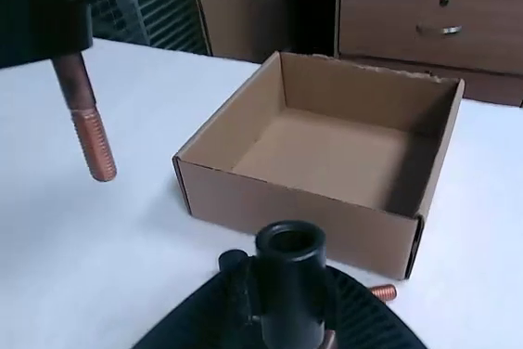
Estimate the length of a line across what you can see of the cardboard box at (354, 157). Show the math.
Real span ≈ 15.7 cm
Opposite edges: (212, 116), (436, 181)
Span in the image = √((436 − 212)² + (181 − 116)²) = 233 px
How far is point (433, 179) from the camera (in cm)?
23.9
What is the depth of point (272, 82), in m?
0.363
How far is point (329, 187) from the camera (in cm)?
31.2
